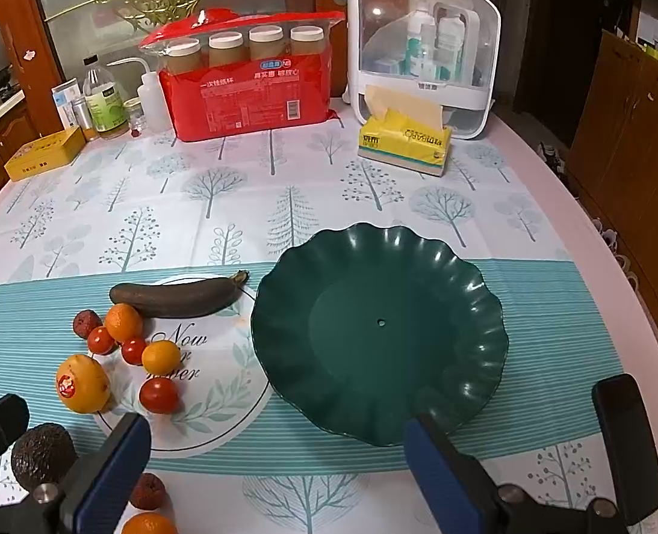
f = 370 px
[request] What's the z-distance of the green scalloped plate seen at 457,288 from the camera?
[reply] Its depth is about 36.9 centimetres.
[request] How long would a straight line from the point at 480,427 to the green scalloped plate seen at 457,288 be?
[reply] Roughly 14.5 centimetres in a straight line.
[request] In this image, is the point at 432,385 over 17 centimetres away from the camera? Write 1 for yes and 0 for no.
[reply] 1
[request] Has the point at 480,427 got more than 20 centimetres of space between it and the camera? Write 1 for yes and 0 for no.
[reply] 1
